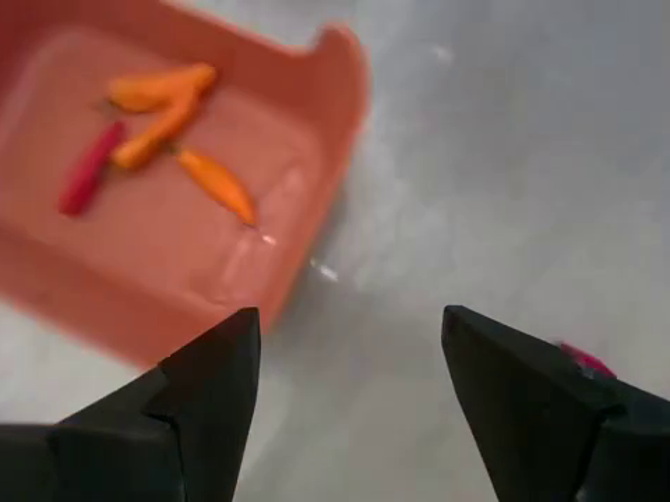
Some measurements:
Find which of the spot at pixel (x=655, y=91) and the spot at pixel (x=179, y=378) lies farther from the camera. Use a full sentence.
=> In this photo, of the spot at pixel (x=655, y=91) and the spot at pixel (x=179, y=378), the more distant one is the spot at pixel (x=655, y=91).
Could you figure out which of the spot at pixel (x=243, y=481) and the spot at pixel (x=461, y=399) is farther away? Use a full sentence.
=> Measured from the camera, the farther of the spot at pixel (x=243, y=481) and the spot at pixel (x=461, y=399) is the spot at pixel (x=243, y=481).
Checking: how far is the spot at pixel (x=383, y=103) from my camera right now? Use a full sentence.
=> The depth at the spot at pixel (x=383, y=103) is 246 millimetres.
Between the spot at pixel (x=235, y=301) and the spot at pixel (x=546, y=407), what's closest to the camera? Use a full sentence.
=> Comparing the spot at pixel (x=235, y=301) with the spot at pixel (x=546, y=407), the nearer to the camera is the spot at pixel (x=546, y=407).
